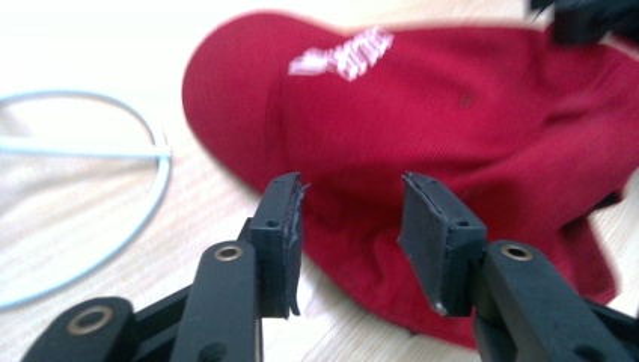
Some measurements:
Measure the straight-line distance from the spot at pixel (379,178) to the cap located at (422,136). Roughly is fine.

3 centimetres

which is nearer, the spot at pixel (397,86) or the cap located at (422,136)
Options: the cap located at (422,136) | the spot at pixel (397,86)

the cap located at (422,136)

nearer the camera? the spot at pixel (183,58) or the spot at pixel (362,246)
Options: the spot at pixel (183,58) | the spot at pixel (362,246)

the spot at pixel (362,246)

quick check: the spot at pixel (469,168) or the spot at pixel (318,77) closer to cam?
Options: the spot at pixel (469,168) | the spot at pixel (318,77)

the spot at pixel (469,168)

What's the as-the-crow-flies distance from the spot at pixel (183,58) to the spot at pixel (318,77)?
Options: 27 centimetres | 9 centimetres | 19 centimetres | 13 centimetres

13 centimetres

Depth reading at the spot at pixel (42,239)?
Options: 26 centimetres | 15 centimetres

15 centimetres

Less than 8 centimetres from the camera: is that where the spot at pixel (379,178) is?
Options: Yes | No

No

